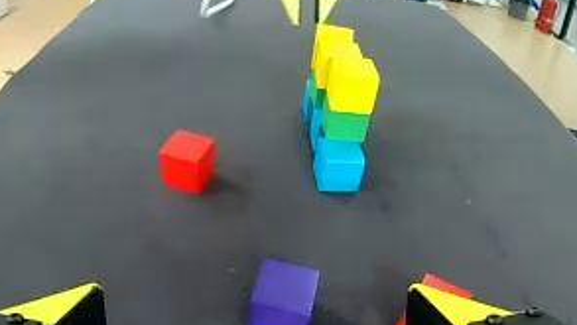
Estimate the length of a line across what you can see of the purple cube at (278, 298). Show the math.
True size ≈ 2.9 cm
Edges: (252, 292), (311, 307)
Size in the image = √((311 - 252)² + (307 - 292)²) = 61 px
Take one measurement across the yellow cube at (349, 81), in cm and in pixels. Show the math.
True size ≈ 3.4 cm
Edges: (329, 81), (379, 81)
Size in the image = 379 - 329 = 50 px
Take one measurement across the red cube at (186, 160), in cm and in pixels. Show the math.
True size ≈ 4.0 cm
Edges: (184, 189), (189, 132)
Size in the image = √((189 - 184)² + (189 - 132)²) = 57 px
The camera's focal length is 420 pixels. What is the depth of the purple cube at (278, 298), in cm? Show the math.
Depth = focal length × true size / size in the image = 420 × 2.9 / 61 = 20.0 cm
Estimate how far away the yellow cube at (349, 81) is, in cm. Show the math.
Depth = focal length × true size / size in the image = 420 × 3.4 / 50 = 28.6 cm
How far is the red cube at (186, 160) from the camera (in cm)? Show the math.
Depth = focal length × true size / size in the image = 420 × 4.0 / 57 = 29.5 cm
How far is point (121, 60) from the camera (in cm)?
46.2
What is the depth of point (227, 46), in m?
0.51
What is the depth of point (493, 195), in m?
0.30
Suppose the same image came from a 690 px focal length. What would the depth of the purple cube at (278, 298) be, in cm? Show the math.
Depth = focal length × true size / size in the image = 690 × 2.9 / 61 = 32.8 cm
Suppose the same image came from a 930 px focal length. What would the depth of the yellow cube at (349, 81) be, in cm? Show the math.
Depth = focal length × true size / size in the image = 930 × 3.4 / 50 = 63.2 cm
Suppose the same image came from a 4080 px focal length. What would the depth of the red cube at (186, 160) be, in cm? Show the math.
Depth = focal length × true size / size in the image = 4080 × 4.0 / 57 = 286.3 cm
